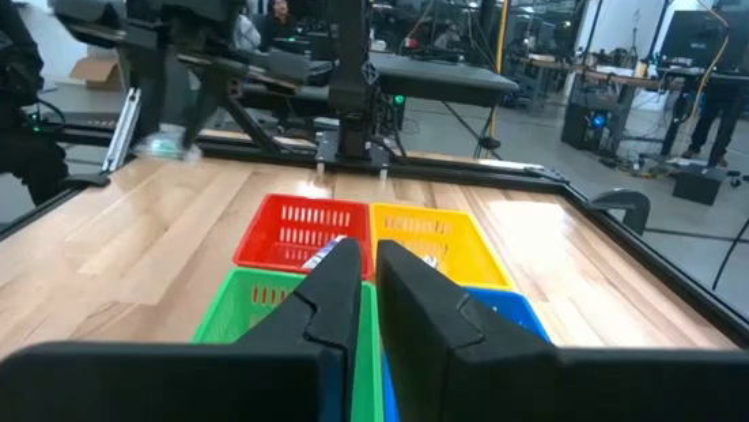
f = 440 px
Q1. To center the gripper on the yellow basket at (441,233), go left or right?
A1. Right.

Q2. What distance is the blue basket at (517,304) from the robot's fingertips?
A2. 268 mm.

Q3. Estimate depth: the red basket at (297,222).
A3. 489 mm.

